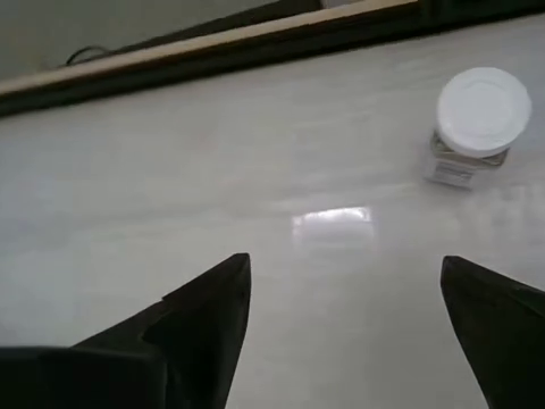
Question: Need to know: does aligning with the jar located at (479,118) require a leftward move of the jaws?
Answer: No

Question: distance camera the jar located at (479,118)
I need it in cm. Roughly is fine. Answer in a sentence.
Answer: The depth is 18 cm.

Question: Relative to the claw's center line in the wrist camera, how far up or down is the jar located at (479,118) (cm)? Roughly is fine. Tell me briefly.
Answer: Around 3 cm up, I think.

